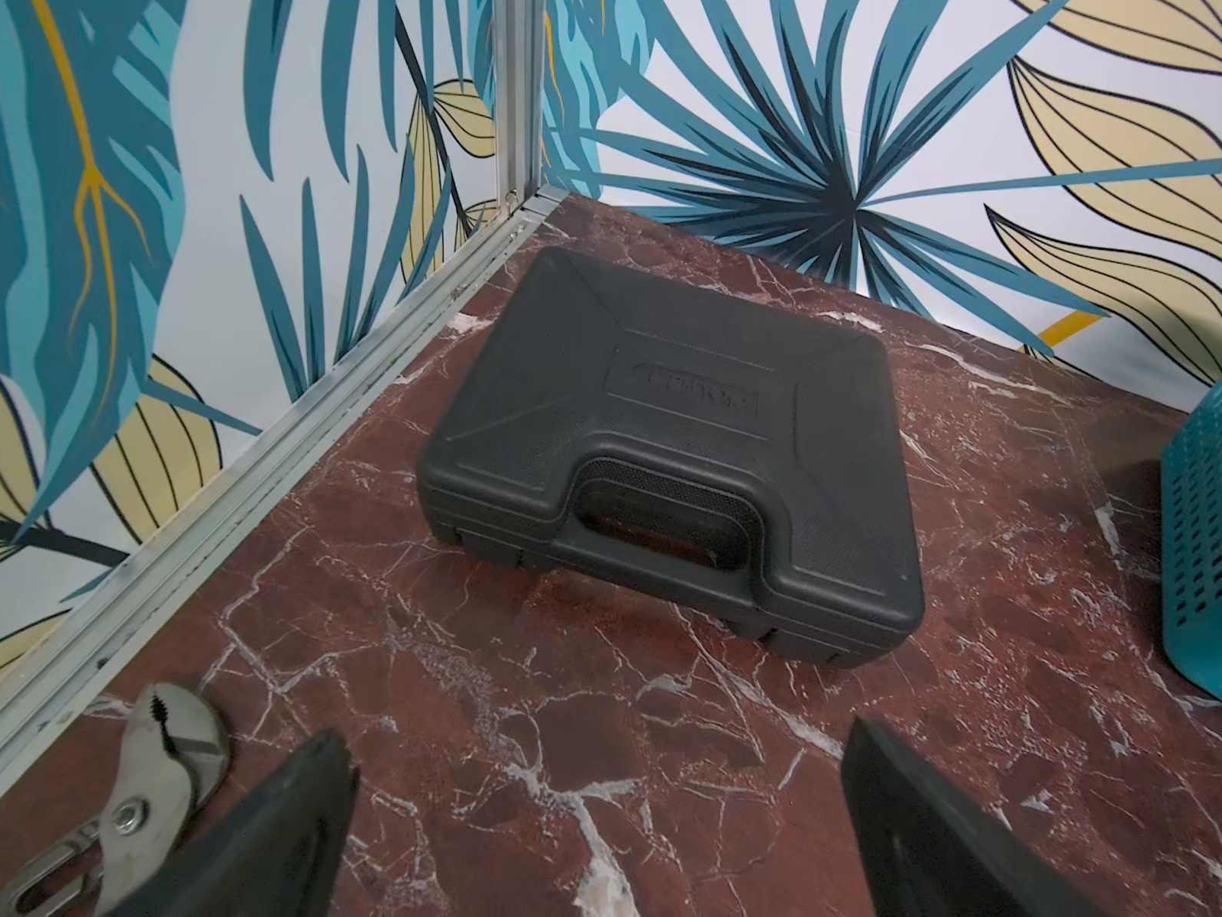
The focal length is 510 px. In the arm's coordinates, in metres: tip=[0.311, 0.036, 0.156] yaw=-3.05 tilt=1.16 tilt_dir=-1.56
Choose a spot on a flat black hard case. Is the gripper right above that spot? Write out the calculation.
Flat black hard case: at (668, 444)
Going straight down, the gripper lands at: (536, 831)
Error right in the picture ≈ 0.048 m
Error up in the picture ≈ 0.138 m
Picture right, in the arm's axes = (cos(yaw), sin(yaw)) = (cos(-3.05), sin(-3.05)) = (-0.996, -0.091)
Picture up, in the arm's axes = (-sin(yaw), cos(yaw)) = (0.091, -0.996)
Move = error right × picture right + error up × picture up = 0.048 × (-0.996, -0.091) + 0.138 × (0.091, -0.996) = (-0.035, -0.142) m
Goal = tip + move = (0.311, 0.036) + (-0.035, -0.142) = (0.276, -0.106) m
Distance to move = √((-0.035)² + (-0.142)²) = 0.146 m
Lined up (within 0.02 m)? 0.146 ≥ 0.02, so no
